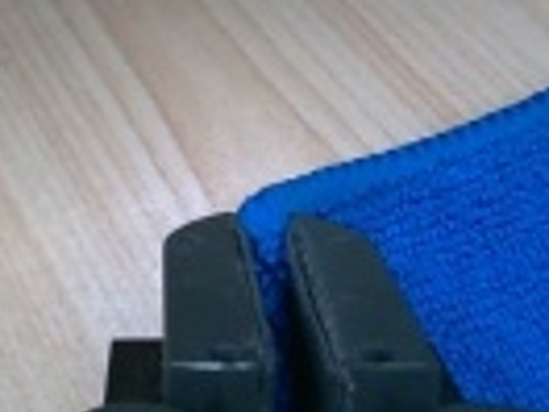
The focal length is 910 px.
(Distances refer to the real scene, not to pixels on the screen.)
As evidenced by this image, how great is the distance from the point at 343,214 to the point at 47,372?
4.9cm

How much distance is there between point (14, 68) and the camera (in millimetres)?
159

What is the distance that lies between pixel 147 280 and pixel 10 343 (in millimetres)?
23

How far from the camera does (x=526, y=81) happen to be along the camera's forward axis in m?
0.161

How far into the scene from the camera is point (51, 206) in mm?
145

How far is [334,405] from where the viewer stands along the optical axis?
0.076 m

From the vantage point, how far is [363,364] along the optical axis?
7.6cm

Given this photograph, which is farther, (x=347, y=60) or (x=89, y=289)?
(x=347, y=60)

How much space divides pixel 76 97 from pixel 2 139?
1.5 cm

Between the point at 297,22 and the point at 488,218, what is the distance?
0.181 ft

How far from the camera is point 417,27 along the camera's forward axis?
167 millimetres

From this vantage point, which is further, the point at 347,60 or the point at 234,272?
the point at 347,60

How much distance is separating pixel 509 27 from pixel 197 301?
0.338 ft

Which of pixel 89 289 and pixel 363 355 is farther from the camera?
pixel 89 289

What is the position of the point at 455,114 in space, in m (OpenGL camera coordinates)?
(0.030, 0.015, -0.157)

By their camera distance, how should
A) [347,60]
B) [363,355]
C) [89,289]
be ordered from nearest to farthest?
[363,355]
[89,289]
[347,60]

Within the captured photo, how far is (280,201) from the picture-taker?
13.8cm

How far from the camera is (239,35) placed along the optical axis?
6.50 inches

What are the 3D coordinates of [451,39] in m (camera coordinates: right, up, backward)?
(0.031, 0.029, -0.165)

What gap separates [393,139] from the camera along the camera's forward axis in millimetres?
154

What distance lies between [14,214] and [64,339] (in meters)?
0.024

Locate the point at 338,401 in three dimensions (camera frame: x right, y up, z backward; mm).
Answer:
(5, -16, -75)

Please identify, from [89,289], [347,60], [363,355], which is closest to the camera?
[363,355]
